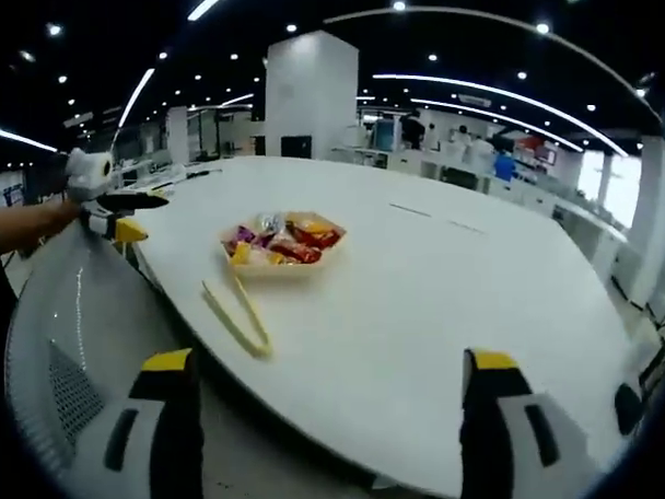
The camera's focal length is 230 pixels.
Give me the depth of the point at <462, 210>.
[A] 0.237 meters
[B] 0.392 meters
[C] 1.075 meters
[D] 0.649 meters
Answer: D
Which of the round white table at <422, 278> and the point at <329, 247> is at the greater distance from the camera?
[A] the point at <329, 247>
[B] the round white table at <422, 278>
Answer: A
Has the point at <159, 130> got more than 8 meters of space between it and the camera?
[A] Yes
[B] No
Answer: B
